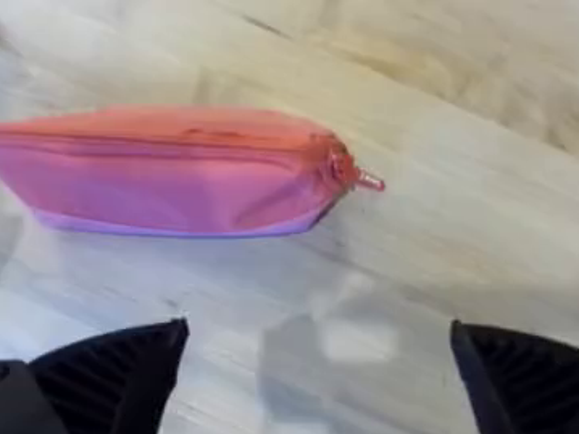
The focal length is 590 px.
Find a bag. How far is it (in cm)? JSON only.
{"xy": [162, 170], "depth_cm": 34.4}
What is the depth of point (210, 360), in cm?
42.7
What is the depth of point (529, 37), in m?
0.42
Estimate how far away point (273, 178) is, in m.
0.35
